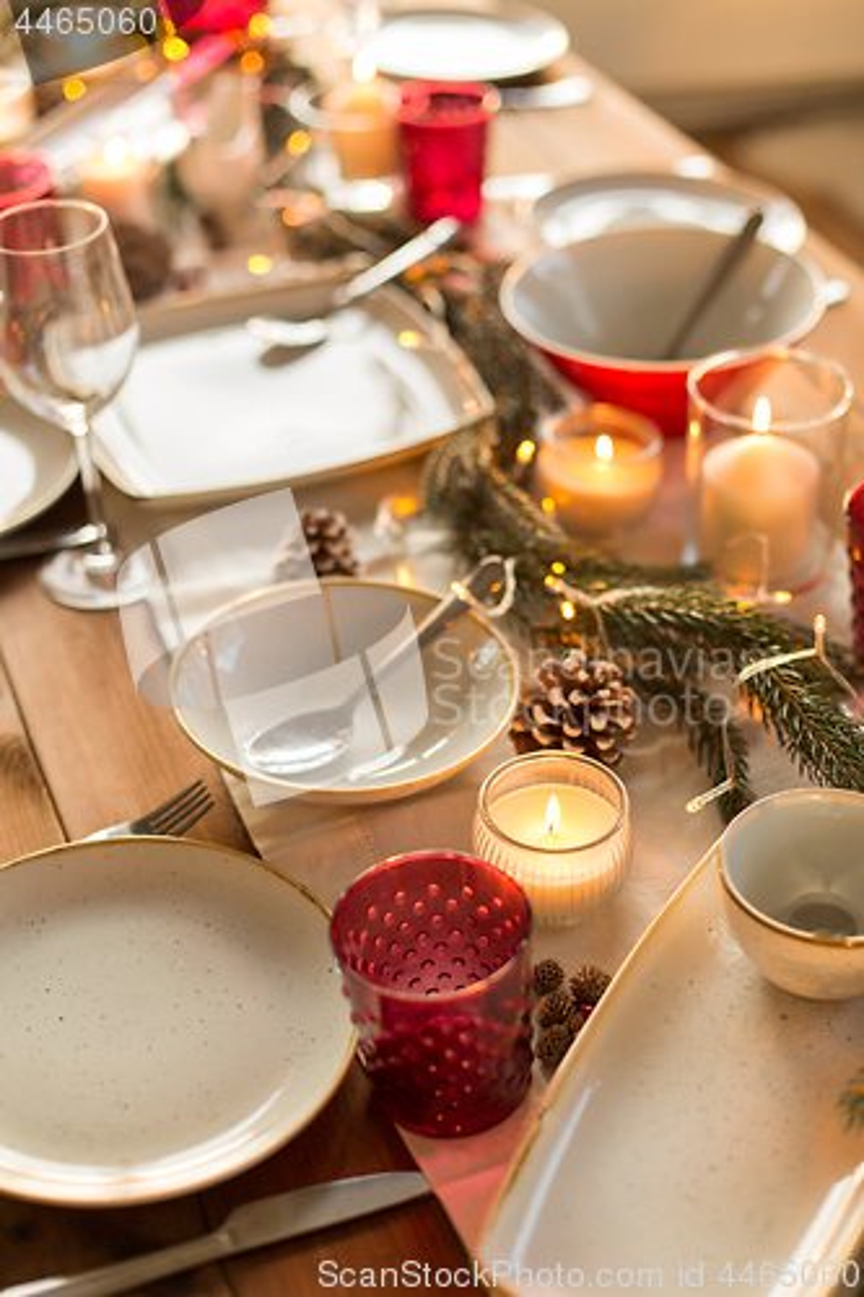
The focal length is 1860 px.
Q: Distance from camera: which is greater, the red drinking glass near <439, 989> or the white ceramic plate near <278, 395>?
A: The white ceramic plate
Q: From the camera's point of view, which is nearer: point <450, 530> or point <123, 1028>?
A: Point <123, 1028>
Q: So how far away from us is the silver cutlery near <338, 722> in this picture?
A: 960 millimeters
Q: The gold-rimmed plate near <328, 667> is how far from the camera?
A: 980 millimeters
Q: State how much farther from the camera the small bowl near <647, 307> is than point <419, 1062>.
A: 513 millimeters
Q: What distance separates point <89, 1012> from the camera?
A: 836 millimeters
